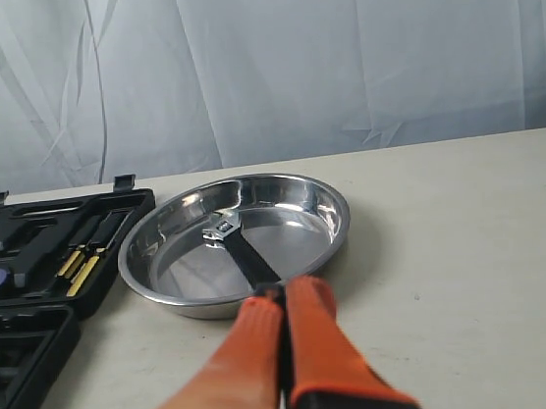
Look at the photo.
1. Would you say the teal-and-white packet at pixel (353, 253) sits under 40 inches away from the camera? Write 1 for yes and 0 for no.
not found
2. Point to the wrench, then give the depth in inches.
(239, 249), 20 inches
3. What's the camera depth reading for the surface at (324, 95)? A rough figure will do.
28 inches
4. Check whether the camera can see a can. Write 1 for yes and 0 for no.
0
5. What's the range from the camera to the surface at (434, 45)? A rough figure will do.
26 inches
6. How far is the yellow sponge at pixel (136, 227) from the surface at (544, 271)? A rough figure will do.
no yellow sponge visible
